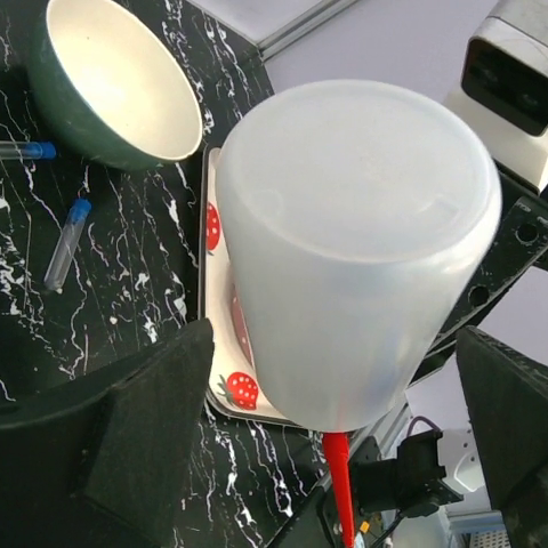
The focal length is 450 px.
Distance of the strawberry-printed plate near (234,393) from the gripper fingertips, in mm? 349 millimeters.
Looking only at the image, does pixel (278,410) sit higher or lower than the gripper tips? Lower.
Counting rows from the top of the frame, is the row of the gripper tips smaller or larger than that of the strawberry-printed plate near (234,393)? Smaller.
